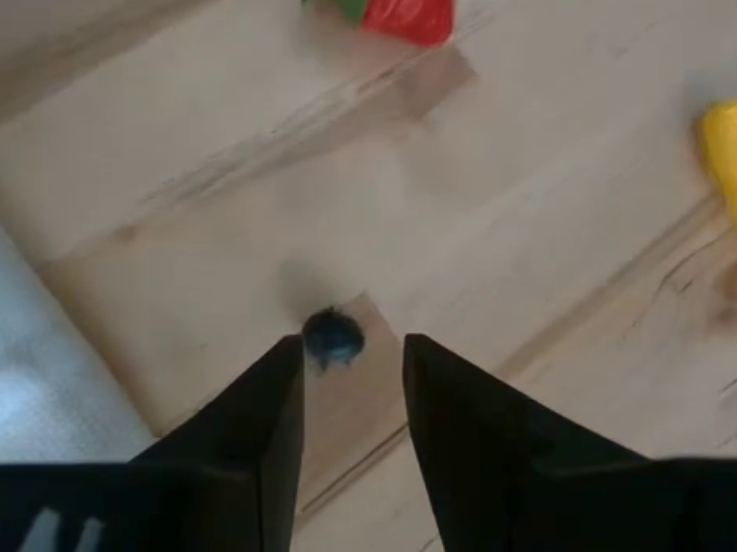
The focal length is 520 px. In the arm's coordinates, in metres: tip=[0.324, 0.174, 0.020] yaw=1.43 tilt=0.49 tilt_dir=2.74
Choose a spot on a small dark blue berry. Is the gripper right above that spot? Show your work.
Small dark blue berry: pixel (334, 338)
Going straight down, the gripper lands at: (344, 350)
Error right in the picture ≈ -0.002 m
Error up in the picture ≈ 0.003 m
Picture right, in the arm's axes = (cos(yaw), sin(yaw)) = (cos(1.43), sin(1.43)) = (0.140, 0.990)
Picture up, in the arm's axes = (-sin(yaw), cos(yaw)) = (-0.990, 0.140)
Move = error right × picture right + error up × picture up = -0.002 × (0.140, 0.990) + 0.003 × (-0.990, 0.140) = (-0.003, -0.002) m
Goal = tip + move = (0.324, 0.174) + (-0.003, -0.002) = (0.321, 0.172) m
Distance to move = √((-0.003)² + (-0.002)²) = 0.004 m
Lined up (within 0.02 m)? 0.004 < 0.02, so yes
